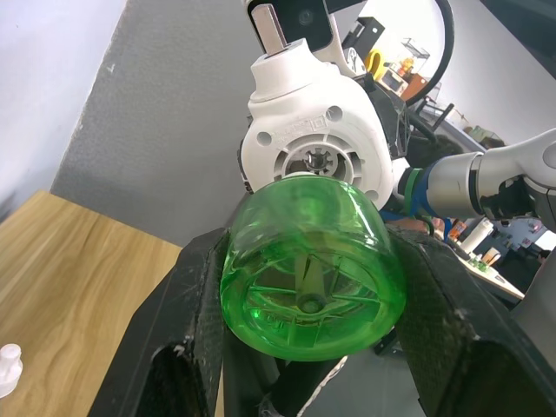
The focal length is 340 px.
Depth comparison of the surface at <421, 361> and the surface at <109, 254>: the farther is the surface at <109, 254>.
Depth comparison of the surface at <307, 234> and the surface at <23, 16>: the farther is the surface at <23, 16>.
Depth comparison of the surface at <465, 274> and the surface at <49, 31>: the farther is the surface at <49, 31>.
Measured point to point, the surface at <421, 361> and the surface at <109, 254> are 44.6 centimeters apart.
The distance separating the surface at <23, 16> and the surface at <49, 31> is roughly 6.4 centimeters.
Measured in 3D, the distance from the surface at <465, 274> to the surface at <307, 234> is 3.2 centimeters.
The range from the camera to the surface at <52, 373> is 28.0 centimeters.
